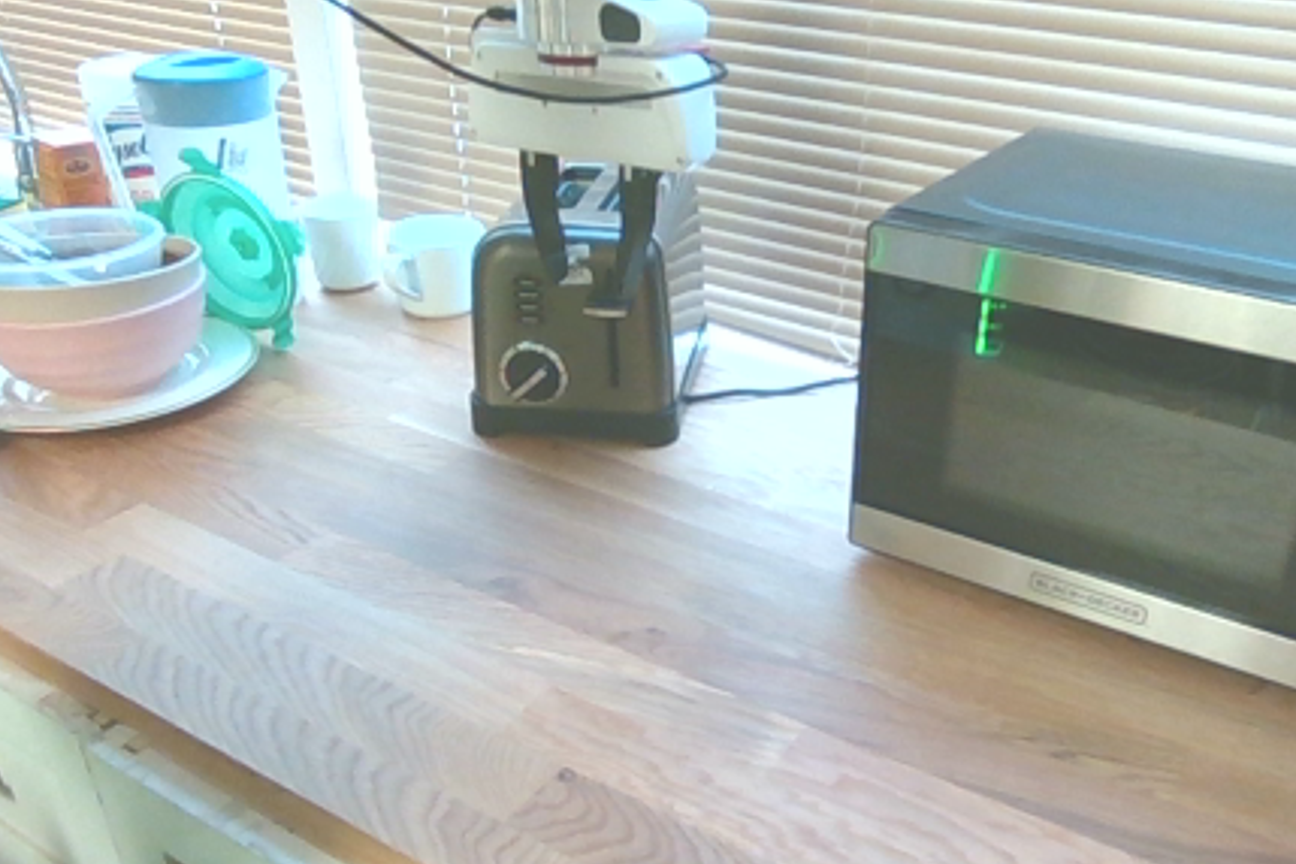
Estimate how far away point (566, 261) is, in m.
0.91
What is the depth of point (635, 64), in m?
0.77
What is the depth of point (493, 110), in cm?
86.6
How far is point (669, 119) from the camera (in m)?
0.78
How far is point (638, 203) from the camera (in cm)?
83.3
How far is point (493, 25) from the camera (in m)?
0.86
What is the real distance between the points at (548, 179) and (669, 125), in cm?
12.9
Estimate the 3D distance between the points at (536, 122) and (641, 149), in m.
0.09
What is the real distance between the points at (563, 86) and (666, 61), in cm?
9.9
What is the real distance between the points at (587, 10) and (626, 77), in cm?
4.9
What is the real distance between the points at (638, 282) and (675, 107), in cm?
13.7
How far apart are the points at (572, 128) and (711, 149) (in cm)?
10.4
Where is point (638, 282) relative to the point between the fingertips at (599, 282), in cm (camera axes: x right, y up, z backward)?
3.2, -0.5, 3.2
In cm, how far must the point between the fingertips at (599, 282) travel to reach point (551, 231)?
5.1
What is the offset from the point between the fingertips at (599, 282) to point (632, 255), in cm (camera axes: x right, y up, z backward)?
2.8, 1.2, 4.3
